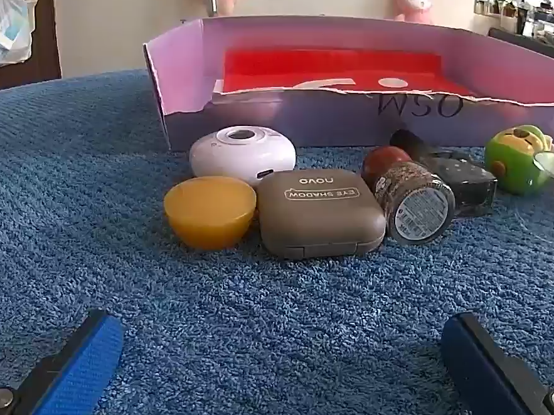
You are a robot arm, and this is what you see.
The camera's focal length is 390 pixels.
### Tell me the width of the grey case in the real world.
Approximately 4.6 cm

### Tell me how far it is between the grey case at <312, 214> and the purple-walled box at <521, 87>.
Approximately 29.7 cm

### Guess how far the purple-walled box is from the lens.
Approximately 30.5 cm

